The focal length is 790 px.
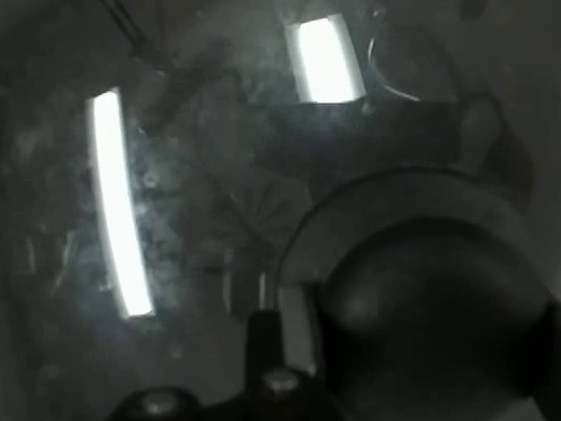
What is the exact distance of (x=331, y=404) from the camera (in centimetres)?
11.8

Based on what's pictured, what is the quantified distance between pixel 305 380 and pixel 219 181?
3.96 inches

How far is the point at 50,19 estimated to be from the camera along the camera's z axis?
0.690ft

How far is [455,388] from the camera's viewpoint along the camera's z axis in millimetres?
156

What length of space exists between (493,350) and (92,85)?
0.127m

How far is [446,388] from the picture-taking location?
156 millimetres

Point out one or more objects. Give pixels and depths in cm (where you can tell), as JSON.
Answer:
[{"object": "round dark knob", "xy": [435, 293], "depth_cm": 15.4}, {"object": "see-through glass lid", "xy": [500, 54]}]

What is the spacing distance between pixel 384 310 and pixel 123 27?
110mm

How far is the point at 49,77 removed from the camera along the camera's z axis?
0.215 metres

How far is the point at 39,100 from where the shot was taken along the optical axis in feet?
0.708

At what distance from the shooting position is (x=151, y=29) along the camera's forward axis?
214mm

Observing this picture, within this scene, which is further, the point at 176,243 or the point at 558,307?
the point at 176,243

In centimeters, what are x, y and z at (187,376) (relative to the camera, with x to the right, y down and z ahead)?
(-2.6, 4.6, 21.9)

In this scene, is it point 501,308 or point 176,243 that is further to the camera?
point 176,243

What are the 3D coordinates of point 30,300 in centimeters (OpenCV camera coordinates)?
(-7.0, 2.5, 22.1)

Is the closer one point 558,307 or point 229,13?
point 558,307

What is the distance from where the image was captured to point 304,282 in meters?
0.170

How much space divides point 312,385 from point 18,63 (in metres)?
0.133
